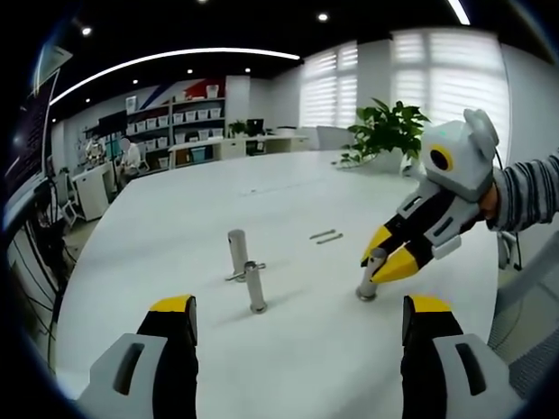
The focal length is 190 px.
Operator: Estimate the distance between the camera and the point at <279, 76>. (in cm)
Robot: 462.0
Operator: how far is it the point at <177, 107> to the point at <160, 206>
(in cm)
Robot: 505.8
Operator: Please give distance of the point at <279, 76> from the point at <288, 184>. (in cm)
Robot: 556.5
Operator: distance from the point at <295, 256> to the point at <254, 342> (cm)?
Robot: 14.4
Operator: What distance separates the point at <141, 167> from the camera (cm)?
Robot: 319.6
